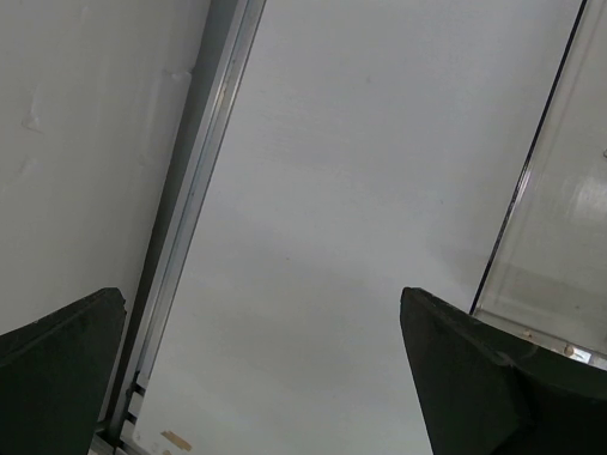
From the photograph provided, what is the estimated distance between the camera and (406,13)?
0.325 m

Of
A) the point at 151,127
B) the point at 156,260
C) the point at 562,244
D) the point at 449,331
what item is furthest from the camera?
the point at 156,260

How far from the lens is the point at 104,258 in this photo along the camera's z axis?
0.423 m

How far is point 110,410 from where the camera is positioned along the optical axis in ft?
1.441

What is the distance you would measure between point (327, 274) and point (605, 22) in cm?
22.2

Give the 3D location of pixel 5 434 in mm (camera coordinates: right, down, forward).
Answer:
(-56, 39, 82)

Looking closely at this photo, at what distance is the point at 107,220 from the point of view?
41.3cm

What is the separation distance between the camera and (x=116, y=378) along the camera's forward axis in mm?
444

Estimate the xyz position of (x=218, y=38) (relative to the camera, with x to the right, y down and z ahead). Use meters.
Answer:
(-0.080, -0.176, 0.439)

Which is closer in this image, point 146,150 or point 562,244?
point 562,244

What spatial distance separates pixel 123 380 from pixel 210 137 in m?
0.243

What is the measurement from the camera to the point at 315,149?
346 millimetres

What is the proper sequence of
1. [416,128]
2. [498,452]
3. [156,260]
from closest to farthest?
[498,452]
[416,128]
[156,260]

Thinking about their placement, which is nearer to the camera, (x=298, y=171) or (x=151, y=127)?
(x=298, y=171)

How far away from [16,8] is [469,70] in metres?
0.292

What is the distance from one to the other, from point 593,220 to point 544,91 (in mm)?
81

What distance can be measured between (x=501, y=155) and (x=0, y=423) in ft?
0.946

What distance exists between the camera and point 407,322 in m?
0.144

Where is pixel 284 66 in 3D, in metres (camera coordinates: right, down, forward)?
(-0.015, -0.122, 0.361)

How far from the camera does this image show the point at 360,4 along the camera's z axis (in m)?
0.339

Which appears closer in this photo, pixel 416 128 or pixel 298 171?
pixel 416 128

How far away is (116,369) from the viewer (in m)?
0.444

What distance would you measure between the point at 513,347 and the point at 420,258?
0.220 meters
